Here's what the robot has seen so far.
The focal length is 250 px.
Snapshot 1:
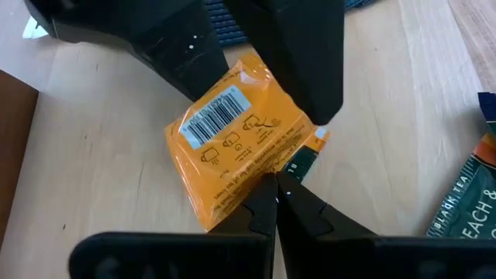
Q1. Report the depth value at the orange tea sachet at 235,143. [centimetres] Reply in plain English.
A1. It's 9.8 centimeters away.

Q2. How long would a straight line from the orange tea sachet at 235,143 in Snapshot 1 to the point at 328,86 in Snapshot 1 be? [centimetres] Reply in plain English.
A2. About 4.6 centimeters.

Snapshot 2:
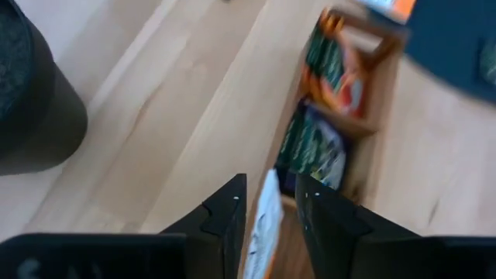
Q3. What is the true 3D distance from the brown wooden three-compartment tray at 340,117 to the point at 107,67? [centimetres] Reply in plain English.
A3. Best guess: 21.4 centimeters.

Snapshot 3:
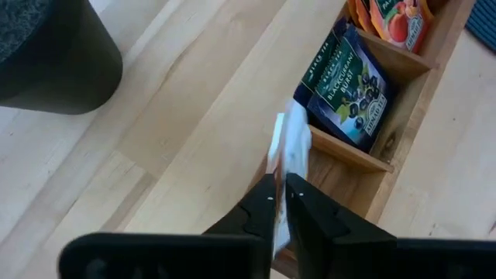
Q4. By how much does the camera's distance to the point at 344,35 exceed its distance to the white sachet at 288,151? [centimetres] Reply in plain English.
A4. My estimate is 5.1 centimeters.

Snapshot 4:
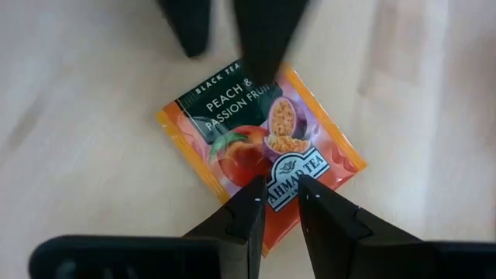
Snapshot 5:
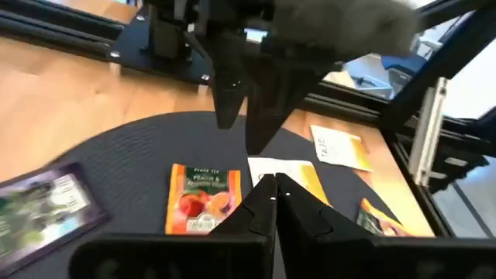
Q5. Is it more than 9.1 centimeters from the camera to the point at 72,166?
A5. Yep

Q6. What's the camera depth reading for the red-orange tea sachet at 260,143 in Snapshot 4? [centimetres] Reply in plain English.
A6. 10.6 centimeters.

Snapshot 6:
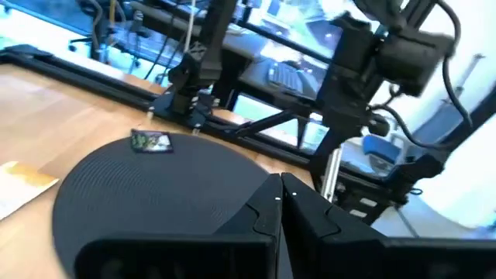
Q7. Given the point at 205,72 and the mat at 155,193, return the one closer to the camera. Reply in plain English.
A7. Going with the mat at 155,193.

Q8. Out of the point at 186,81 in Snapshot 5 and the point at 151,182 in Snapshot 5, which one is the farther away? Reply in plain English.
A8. The farther one is the point at 186,81 in Snapshot 5.

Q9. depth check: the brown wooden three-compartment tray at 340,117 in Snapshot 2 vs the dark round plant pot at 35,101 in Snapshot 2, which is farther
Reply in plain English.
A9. The brown wooden three-compartment tray lies farther out.

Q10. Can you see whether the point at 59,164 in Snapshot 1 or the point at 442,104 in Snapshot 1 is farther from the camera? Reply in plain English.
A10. The point at 59,164 in Snapshot 1, by depth.

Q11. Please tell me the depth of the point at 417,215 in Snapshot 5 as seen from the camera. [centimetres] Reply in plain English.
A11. Close to 31.2 centimeters.

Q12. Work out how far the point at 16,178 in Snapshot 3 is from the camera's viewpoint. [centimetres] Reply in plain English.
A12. I'd say 20.9 centimeters.

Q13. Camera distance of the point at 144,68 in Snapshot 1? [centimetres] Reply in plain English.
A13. About 14.4 centimeters from the camera.

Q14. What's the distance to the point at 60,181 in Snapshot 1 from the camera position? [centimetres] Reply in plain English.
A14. 13.0 centimeters from the camera.

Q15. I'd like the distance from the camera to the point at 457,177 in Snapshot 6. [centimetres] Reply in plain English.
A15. Approximately 253.6 centimeters.

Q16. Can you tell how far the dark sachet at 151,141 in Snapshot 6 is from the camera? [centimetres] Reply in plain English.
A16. 48.4 centimeters, roughly.

